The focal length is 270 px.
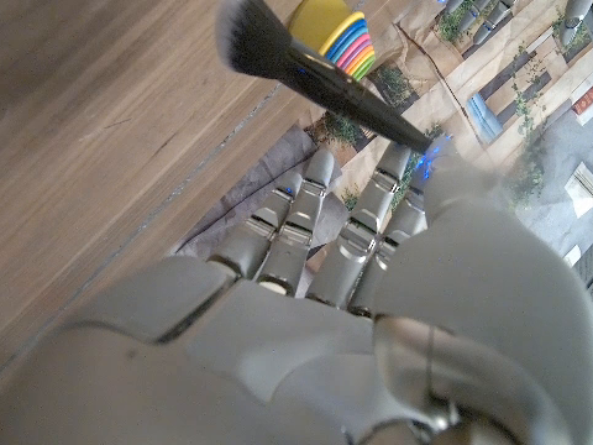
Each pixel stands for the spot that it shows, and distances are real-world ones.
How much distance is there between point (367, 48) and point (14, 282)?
1.292 ft

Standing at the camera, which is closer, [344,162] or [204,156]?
[204,156]

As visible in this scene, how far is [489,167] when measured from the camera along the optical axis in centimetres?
66.7

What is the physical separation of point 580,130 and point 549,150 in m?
0.139

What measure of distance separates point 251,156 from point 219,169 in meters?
0.117

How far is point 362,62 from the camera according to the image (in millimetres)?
299

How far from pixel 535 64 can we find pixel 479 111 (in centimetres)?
22.3

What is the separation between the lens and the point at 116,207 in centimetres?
32.2

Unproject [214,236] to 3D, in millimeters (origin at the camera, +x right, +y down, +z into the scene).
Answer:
(-187, 32, 688)

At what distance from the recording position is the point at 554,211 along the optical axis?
66.8cm

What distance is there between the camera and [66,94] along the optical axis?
0.177 metres

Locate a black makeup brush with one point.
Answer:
(309, 76)

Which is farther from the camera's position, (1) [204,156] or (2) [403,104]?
(2) [403,104]

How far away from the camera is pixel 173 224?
53.1cm

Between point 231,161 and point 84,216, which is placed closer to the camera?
point 84,216

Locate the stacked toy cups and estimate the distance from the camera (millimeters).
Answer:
[325, 30], 279 millimeters

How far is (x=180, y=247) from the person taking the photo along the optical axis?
0.688 metres

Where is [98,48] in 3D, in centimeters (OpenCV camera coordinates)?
(-10.3, -8.5, 16.9)

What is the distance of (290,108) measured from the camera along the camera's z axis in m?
0.553
